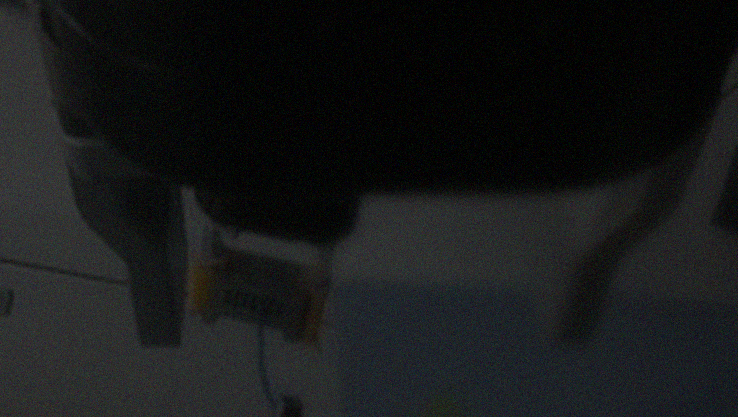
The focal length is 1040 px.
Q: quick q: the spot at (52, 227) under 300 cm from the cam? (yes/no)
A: yes
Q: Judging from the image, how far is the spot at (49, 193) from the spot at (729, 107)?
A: 85 cm
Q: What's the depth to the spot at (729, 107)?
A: 134 cm
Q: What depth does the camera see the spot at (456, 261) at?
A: 127 cm
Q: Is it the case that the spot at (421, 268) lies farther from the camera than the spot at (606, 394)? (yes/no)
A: yes
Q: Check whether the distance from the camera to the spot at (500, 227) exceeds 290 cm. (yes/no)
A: no
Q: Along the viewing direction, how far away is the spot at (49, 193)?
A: 130 cm
